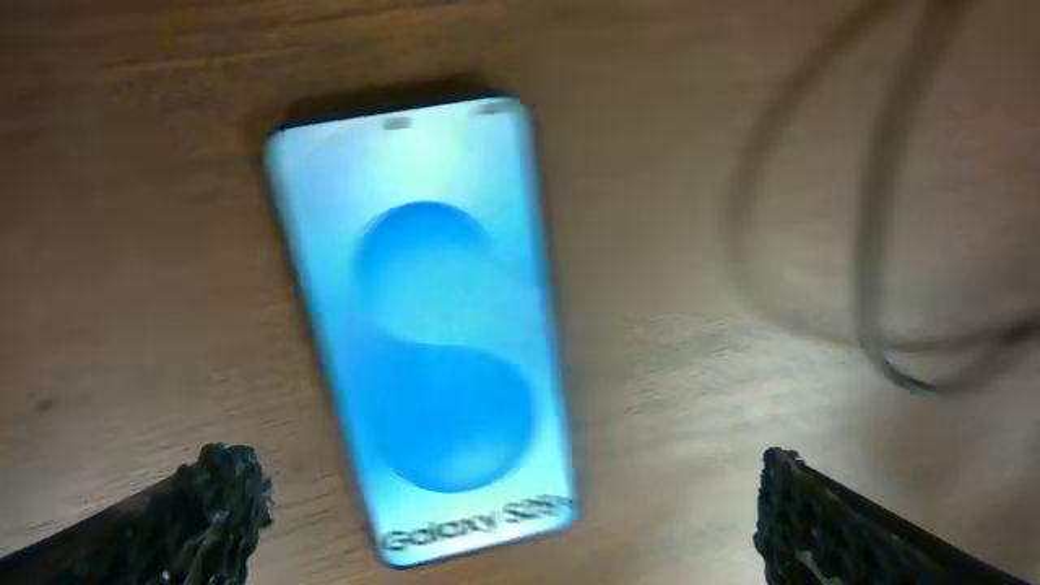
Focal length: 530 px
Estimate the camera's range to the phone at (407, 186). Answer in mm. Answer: 155 mm
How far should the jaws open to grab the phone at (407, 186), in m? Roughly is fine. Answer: 0.08 m
